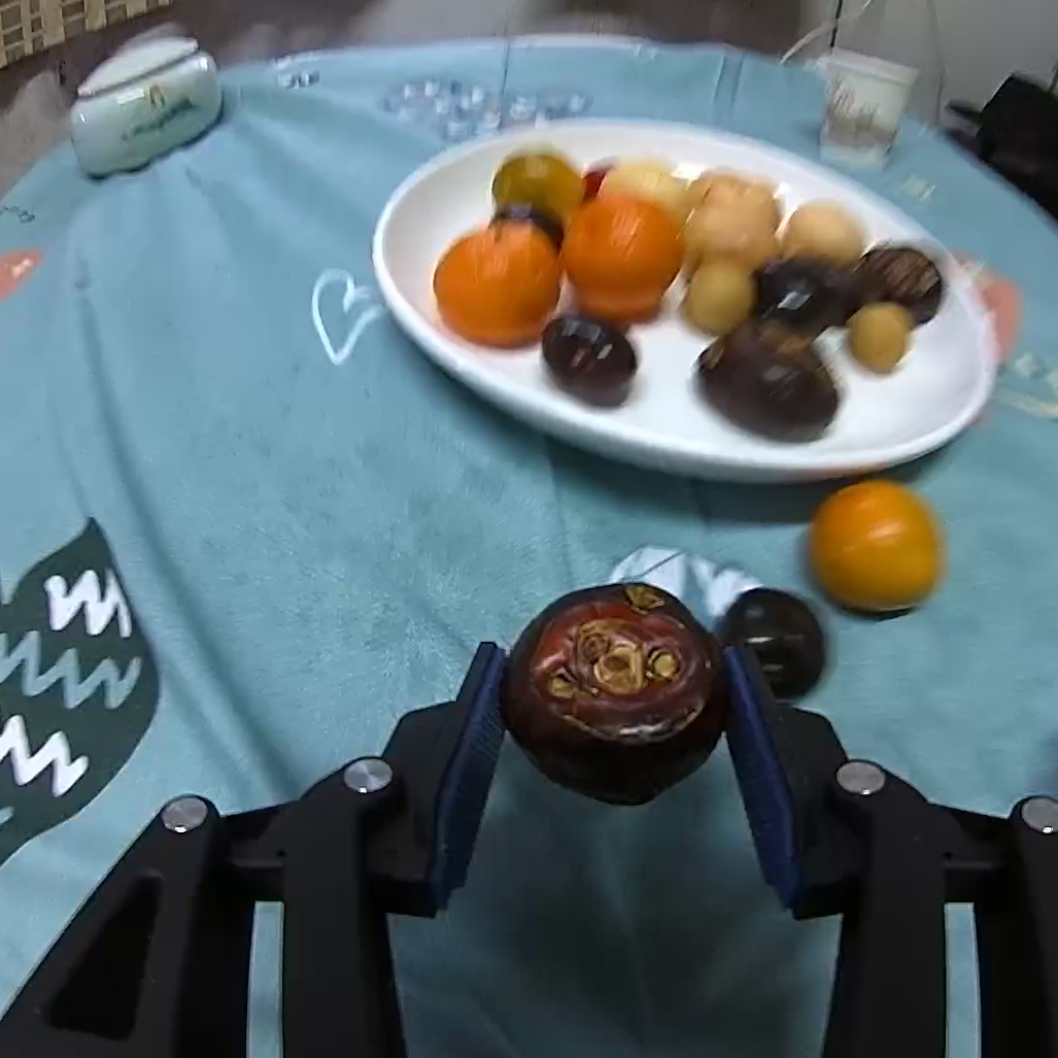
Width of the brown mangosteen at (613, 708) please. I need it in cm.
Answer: approx. 4.0 cm
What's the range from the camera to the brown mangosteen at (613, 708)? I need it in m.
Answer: approx. 0.101 m
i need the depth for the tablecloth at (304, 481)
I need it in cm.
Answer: approx. 18.0 cm
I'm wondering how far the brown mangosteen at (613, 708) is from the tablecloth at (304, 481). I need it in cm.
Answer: approx. 13.0 cm
